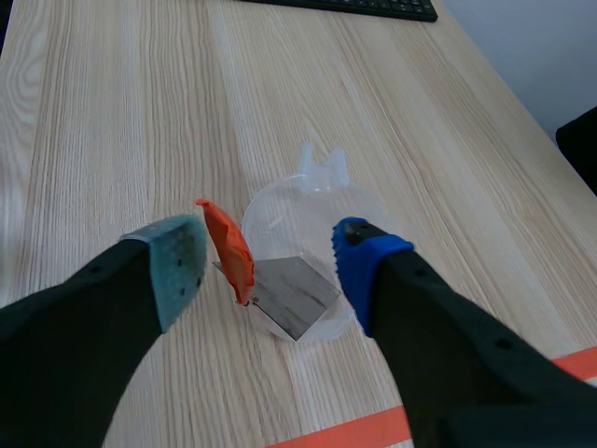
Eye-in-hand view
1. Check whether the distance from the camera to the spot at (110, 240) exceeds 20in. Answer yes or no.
No.
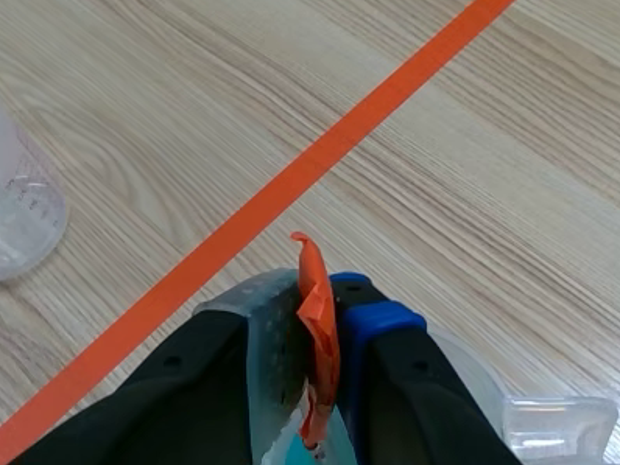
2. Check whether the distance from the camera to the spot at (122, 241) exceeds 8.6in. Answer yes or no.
Yes.
